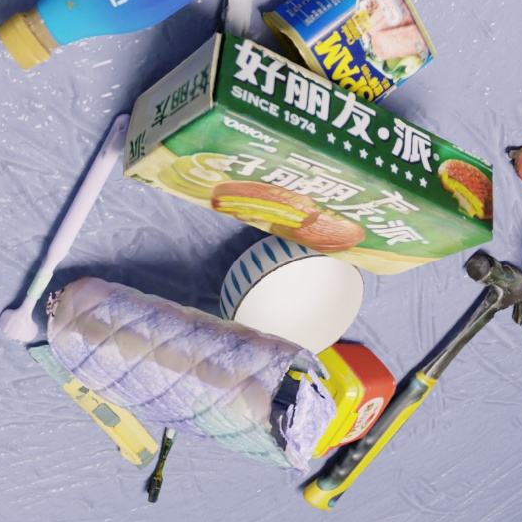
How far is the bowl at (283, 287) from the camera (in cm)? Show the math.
Edge pixels: (228, 269), (355, 318)
Real size across the line of sight ≈ 10.9 cm
Apparent size = √((355 - 228)² + (318 - 269)²) = 136 px
Focal length ≈ 920 px
Depth = focal length × real size / apparent size = 920 × 10.9 / 136 = 73.7 cm
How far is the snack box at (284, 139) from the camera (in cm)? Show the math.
Edge pixels: (137, 97), (492, 237)
Real size across the line of sight ≈ 26.0 cm
Apparent size = √((492 - 137)² + (237 - 97)²) = 382 px
Depth = focal length × real size / apparent size = 920 × 26.0 / 382 = 62.6 cm
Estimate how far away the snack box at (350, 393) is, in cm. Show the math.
Edge pixels: (346, 341), (346, 445)
Real size across the line of sight ≈ 9.4 cm
Apparent size = 445 - 341 = 104 px
Depth = focal length × real size / apparent size = 920 × 9.4 / 104 = 83.2 cm
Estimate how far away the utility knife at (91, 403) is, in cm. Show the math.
Edge pixels: (42, 344), (151, 462)
Real size across the line of sight ≈ 13.3 cm
Apparent size = √((151 - 42)² + (462 - 344)²) = 161 px
Depth = focal length × real size / apparent size = 920 × 13.3 / 161 = 76.0 cm
